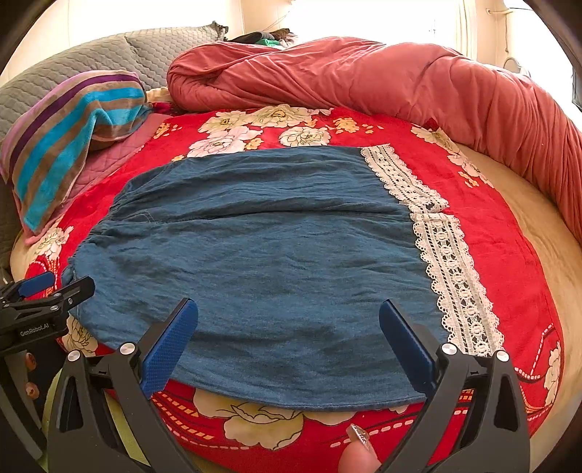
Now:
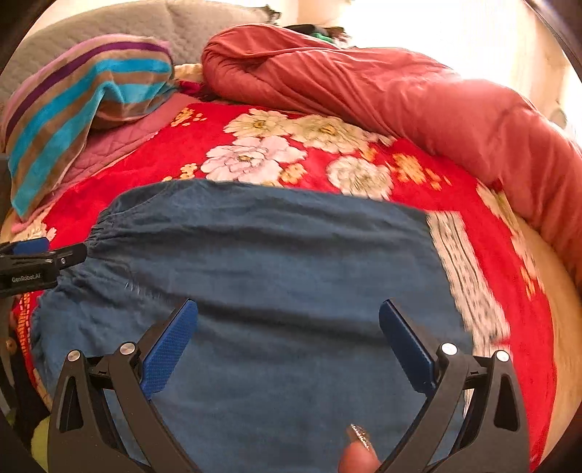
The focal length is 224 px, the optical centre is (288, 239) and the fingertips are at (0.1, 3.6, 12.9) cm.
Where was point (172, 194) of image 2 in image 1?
[170, 170]
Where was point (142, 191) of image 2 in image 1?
[147, 174]
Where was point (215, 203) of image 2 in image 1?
[201, 169]
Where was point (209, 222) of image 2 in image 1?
[199, 175]
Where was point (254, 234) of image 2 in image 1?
[230, 174]
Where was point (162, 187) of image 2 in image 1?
[161, 169]
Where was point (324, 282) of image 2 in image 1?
[280, 189]
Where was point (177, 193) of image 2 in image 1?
[174, 169]
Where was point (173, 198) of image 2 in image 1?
[171, 172]
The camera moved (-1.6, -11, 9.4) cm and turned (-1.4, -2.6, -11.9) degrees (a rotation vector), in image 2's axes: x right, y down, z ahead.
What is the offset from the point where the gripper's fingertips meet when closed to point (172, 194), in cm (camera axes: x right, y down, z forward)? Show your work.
In image 1: (170, 170)
Lens distortion: too large to triangulate
Depth ~ 24.6 cm
Right of the camera ~ -14.3 cm
Down from the camera ~ -5.5 cm
From the fingertips = (right, down, depth) - fingertips = (-14.3, -5.5, 24.6) - (0.1, 3.6, 12.9) = (-14.4, -9.1, 11.7) cm
Would closing now pinch that exact spot? no
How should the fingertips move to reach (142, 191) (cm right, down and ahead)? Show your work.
In image 1: (147, 174)
Lens distortion: too large to triangulate
Depth ~ 24.8 cm
Right of the camera ~ -19.5 cm
Down from the camera ~ -6.4 cm
From the fingertips = (right, down, depth) - fingertips = (-19.5, -6.4, 24.8) - (0.1, 3.6, 12.9) = (-19.6, -10.0, 11.9) cm
Would closing now pinch that exact spot? no
